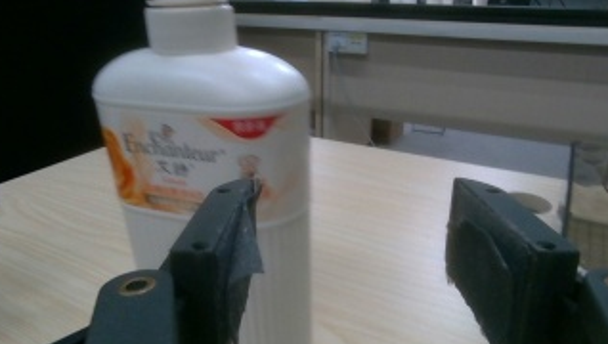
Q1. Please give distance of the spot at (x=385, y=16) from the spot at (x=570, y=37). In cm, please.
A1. 46.1 cm.

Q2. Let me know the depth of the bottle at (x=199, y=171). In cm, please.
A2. 17.7 cm.

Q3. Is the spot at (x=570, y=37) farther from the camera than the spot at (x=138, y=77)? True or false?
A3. True.

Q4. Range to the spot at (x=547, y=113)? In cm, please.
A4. 141.2 cm.

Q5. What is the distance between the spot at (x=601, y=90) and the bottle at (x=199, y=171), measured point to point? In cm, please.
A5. 155.2 cm.

